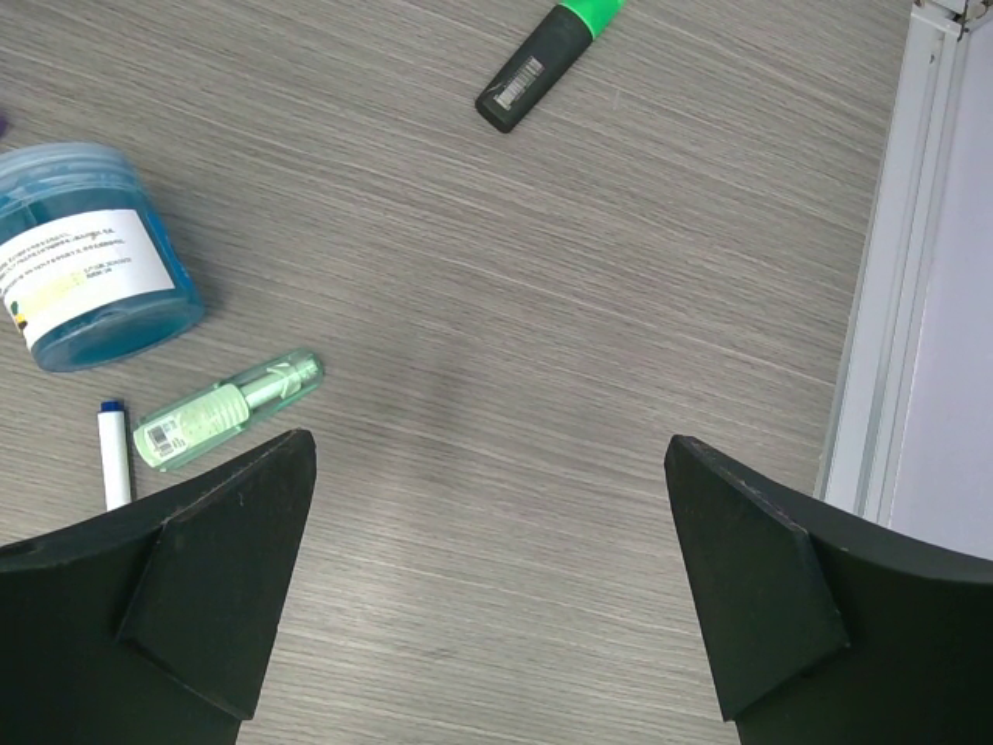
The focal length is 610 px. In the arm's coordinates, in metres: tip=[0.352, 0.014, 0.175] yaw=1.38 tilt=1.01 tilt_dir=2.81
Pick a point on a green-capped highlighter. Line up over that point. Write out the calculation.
Green-capped highlighter: pixel (570, 31)
Going straight down, the gripper lands at: (424, 446)
Gap right in the image ≈ 0.071 m
Gap up in the image ≈ 0.221 m
Image right, in the arm's axes = (cos(yaw), sin(yaw)) = (cos(1.38), sin(1.38)) = (0.190, 0.982)
Image up, in the arm's axes = (-sin(yaw), cos(yaw)) = (-0.982, 0.190)
Move = gap right × image right + gap up × image up = 0.071 × (0.190, 0.982) + 0.221 × (-0.982, 0.190) = (-0.204, 0.112) m
Goal = tip + move = (0.352, 0.014) + (-0.204, 0.112) = (0.148, 0.126) m
Length of the move = √((-0.204)² + 0.112²) = 0.233 m
Already lined up (within 0.02 m)? 0.233 ≥ 0.02, so no
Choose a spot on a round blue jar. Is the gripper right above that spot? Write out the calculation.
Round blue jar: pixel (98, 287)
Going straight down, the gripper lands at: (424, 446)
Gap right in the image ≈ -0.128 m
Gap up in the image ≈ 0.058 m
Image right, in the arm's axes = (cos(yaw), sin(yaw)) = (cos(1.38), sin(1.38)) = (0.190, 0.982)
Image up, in the arm's axes = (-sin(yaw), cos(yaw)) = (-0.982, 0.190)
Move = gap right × image right + gap up × image up = -0.128 × (0.190, 0.982) + 0.058 × (-0.982, 0.190) = (-0.081, -0.115) m
Goal = tip + move = (0.352, 0.014) + (-0.081, -0.115) = (0.271, -0.101) m
Length of the move = √((-0.081)² + (-0.115)²) = 0.141 m
Lined up (within 0.02 m)? 0.141 ≥ 0.02, so no
